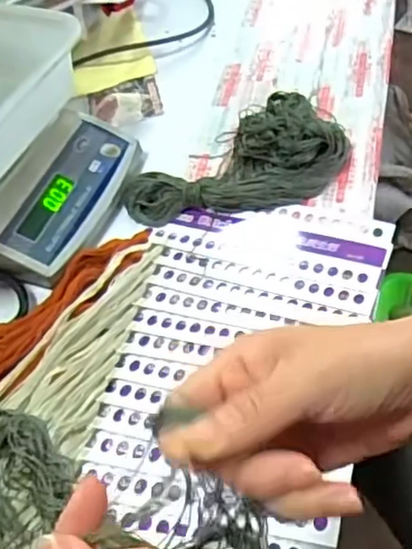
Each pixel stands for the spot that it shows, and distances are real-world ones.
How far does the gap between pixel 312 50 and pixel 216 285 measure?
0.38 meters

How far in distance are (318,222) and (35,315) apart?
273 millimetres

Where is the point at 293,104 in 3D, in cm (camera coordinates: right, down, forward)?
(9.4, -18.4, 66.3)

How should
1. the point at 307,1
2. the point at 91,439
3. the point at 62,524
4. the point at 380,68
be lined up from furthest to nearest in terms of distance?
the point at 307,1
the point at 380,68
the point at 91,439
the point at 62,524

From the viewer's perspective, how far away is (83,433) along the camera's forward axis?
1.682 ft

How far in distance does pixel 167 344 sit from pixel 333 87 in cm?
37.0

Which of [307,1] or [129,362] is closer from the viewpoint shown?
[129,362]

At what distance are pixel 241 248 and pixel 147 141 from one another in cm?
20.4

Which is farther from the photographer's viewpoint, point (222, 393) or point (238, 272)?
point (238, 272)

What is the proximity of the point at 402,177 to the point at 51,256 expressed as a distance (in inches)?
29.19

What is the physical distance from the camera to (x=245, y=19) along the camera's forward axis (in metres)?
0.83

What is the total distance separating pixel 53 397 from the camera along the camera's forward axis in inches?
20.54

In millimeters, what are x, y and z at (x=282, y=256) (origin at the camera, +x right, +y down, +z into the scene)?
(71, -17, 576)

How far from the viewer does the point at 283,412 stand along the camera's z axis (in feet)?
0.83

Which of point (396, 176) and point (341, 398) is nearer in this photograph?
point (341, 398)

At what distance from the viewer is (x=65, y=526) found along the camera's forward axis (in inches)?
9.05

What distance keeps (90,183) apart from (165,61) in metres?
0.24

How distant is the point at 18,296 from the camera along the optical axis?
2.003 ft

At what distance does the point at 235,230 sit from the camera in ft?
2.01

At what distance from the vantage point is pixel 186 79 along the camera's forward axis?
77.0 cm

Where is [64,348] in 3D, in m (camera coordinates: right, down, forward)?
(-0.115, 0.060, 0.542)

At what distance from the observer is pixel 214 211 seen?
628 mm

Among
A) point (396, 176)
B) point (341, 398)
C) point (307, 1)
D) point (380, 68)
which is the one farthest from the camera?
point (396, 176)
